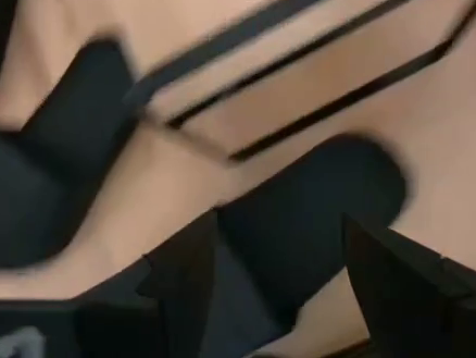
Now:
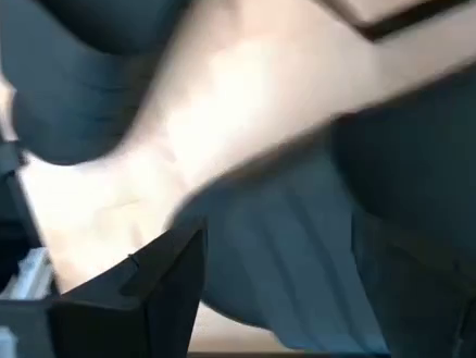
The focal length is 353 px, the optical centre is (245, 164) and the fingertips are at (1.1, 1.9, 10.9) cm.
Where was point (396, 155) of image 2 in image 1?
[254, 222]
